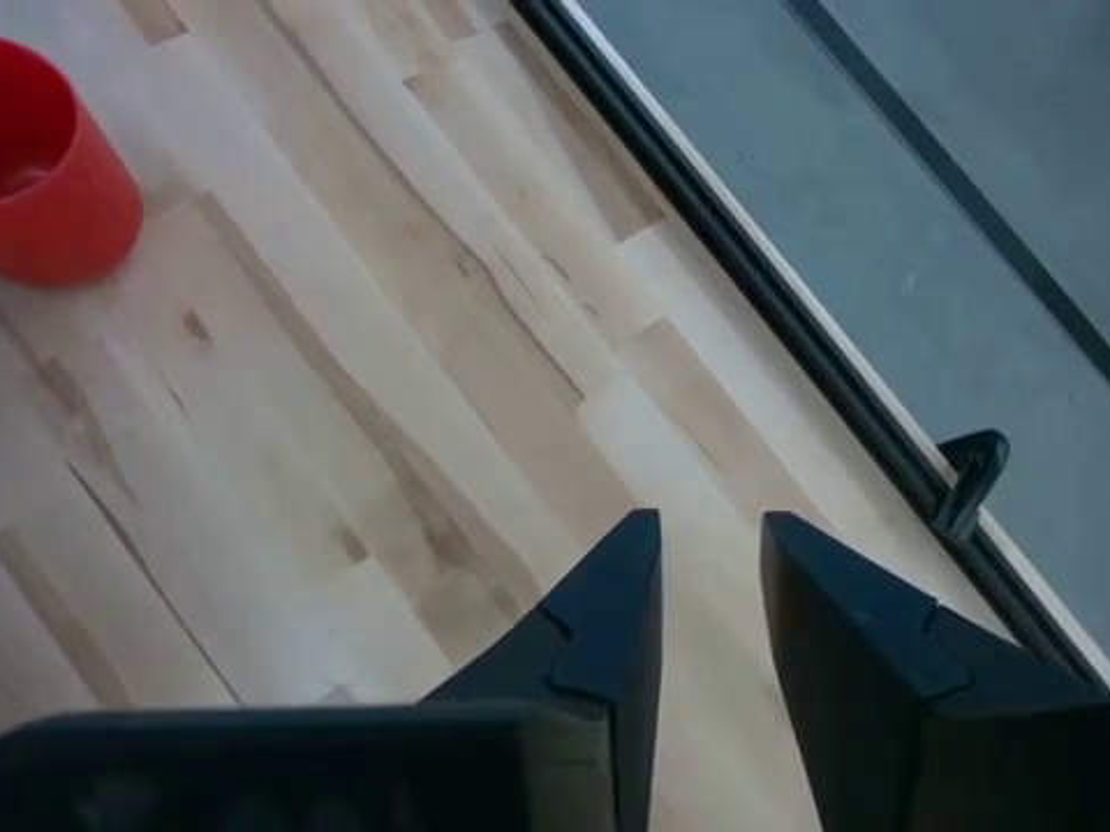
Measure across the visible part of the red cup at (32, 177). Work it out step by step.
Actual span: about 10.9 cm
Endpoints: (32, 52), (32, 285)
Span in the image = 285 - 52 = 233 px
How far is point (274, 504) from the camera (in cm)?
38.8
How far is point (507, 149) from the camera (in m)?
0.479
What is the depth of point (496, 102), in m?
0.487
